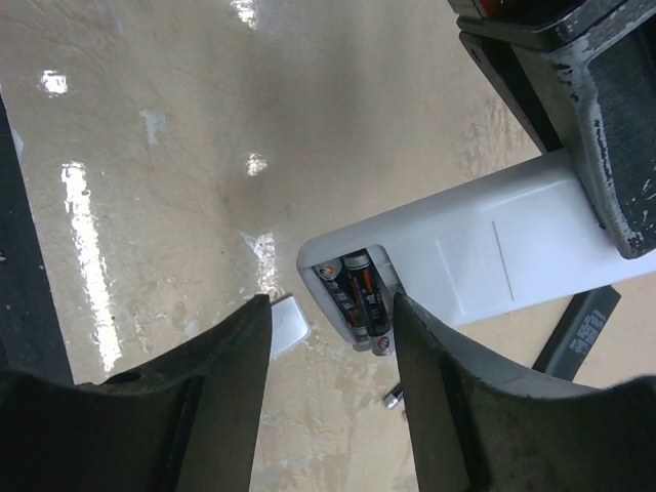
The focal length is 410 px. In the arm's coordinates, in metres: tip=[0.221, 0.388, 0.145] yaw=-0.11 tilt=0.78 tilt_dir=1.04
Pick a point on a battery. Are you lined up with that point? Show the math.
Battery: at (359, 263)
Going straight down, the gripper lands at: (332, 300)
Gap right in the picture ≈ 0.001 m
Gap up in the picture ≈ 0.017 m
Picture right, in the arm's axes = (cos(yaw), sin(yaw)) = (cos(-0.11), sin(-0.11)) = (0.994, -0.110)
Picture up, in the arm's axes = (-sin(yaw), cos(yaw)) = (0.110, 0.994)
Move = gap right × picture right + gap up × picture up = 0.001 × (0.994, -0.110) + 0.017 × (0.110, 0.994) = (0.003, 0.017) m
Goal = tip + move = (0.221, 0.388) + (0.003, 0.017) = (0.224, 0.405) m
Distance to move = √(0.003² + 0.017²) = 0.017 m
Lined up (within 0.02 m)? 0.017 < 0.02, so yes
